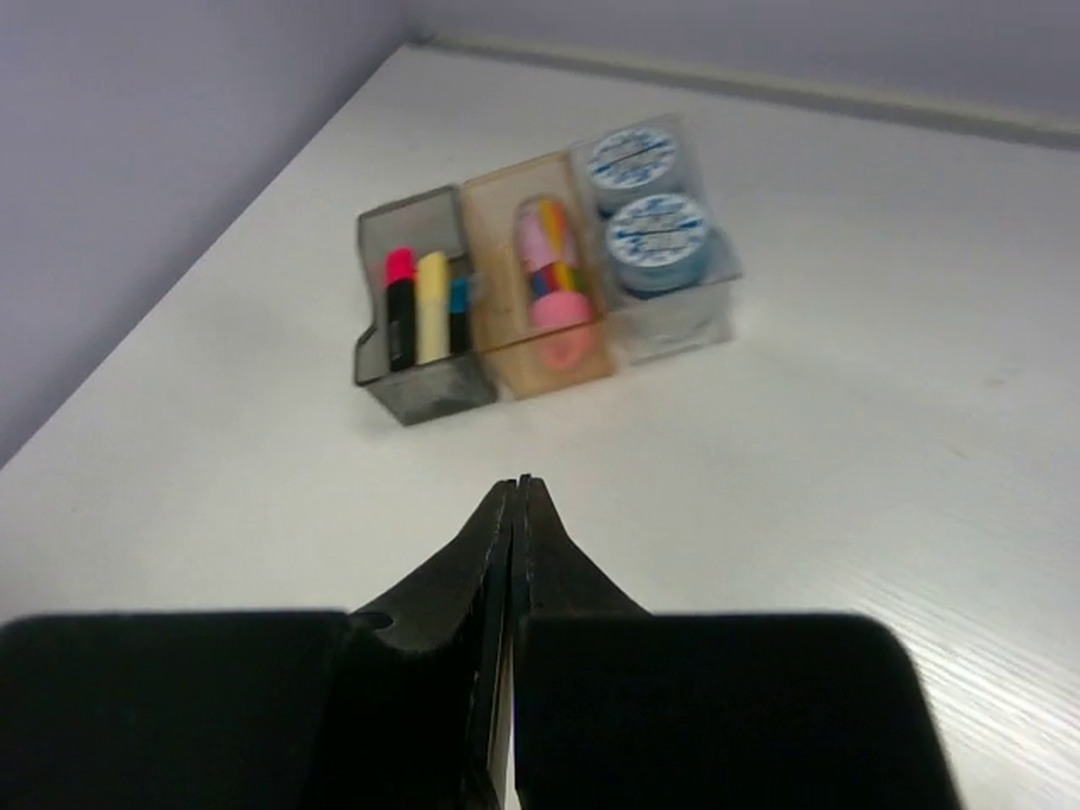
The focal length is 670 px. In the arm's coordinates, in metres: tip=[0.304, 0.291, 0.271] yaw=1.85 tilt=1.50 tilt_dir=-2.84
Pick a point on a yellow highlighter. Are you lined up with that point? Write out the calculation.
Yellow highlighter: pixel (432, 270)
Spot straight below the gripper: (659, 711)
Gap right in the picture ≈ -0.123 m
Gap up in the picture ≈ 0.292 m
Picture right, in the arm's axes = (cos(yaw), sin(yaw)) = (cos(1.85), sin(1.85)) = (-0.276, 0.961)
Picture up, in the arm's axes = (-sin(yaw), cos(yaw)) = (-0.961, -0.276)
Move = gap right * picture right + gap up * picture up = -0.123 * (-0.276, 0.961) + 0.292 * (-0.961, -0.276) = (-0.247, -0.199) m
New position = tip + move = (0.304, 0.291) + (-0.247, -0.199) = (0.057, 0.092) m
Length of the move = sqrt((-0.247)^2 + (-0.199)^2) = 0.317 m
Lined up (within 0.02 m)? 0.317 >= 0.02, so no
